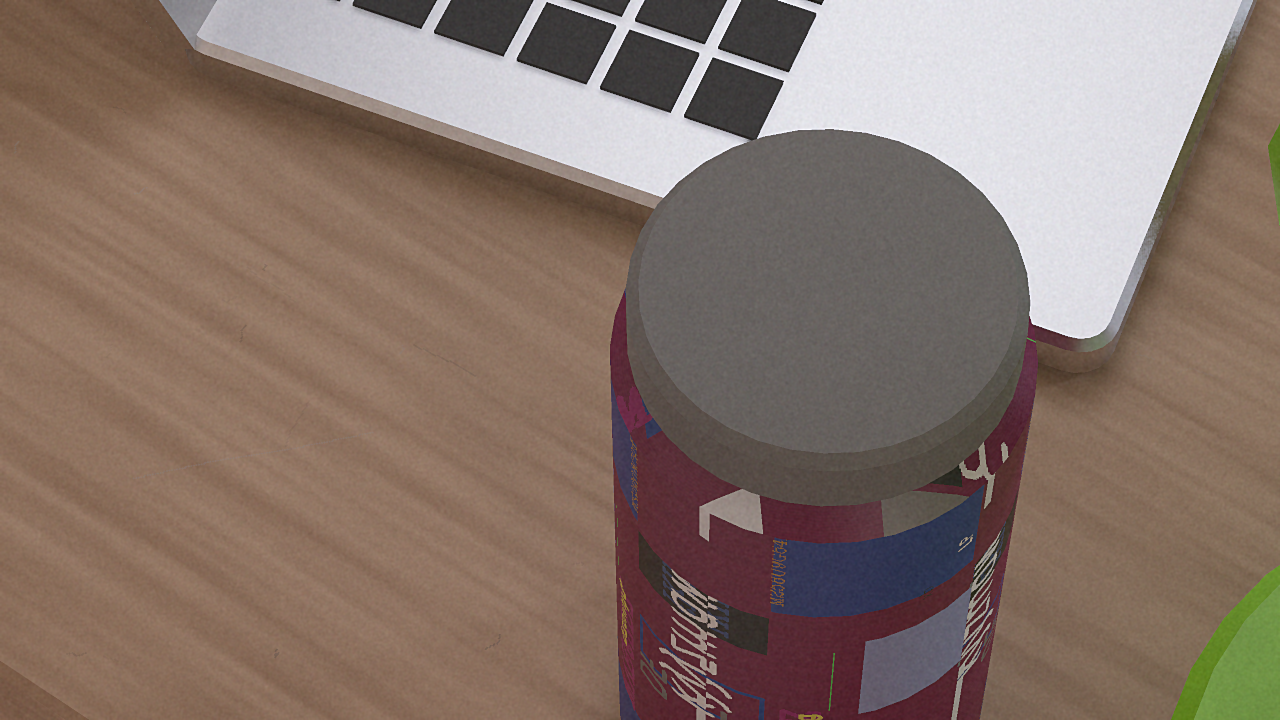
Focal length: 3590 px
How much extra depth does point (1129, 13) have over the jar located at (817, 436)? (in cm) 21.3 cm.
How much extra depth does point (407, 546) have over point (679, 645)? (in cm) 9.9 cm.
How much extra depth does point (1081, 101) have over point (980, 661)? (in cm) 11.3 cm.
How much extra depth does point (193, 575) have over point (621, 369)? (in cm) 13.1 cm.
What distance is there between point (1081, 101) and the jar located at (817, 436)? (in cm) 22.2 cm.
Can you estimate how far point (980, 661) is from point (193, 575)? (in cm) 16.4 cm.
What is the Euclidean distance between point (407, 546) and point (1129, 13)? (in cm) 19.3 cm.
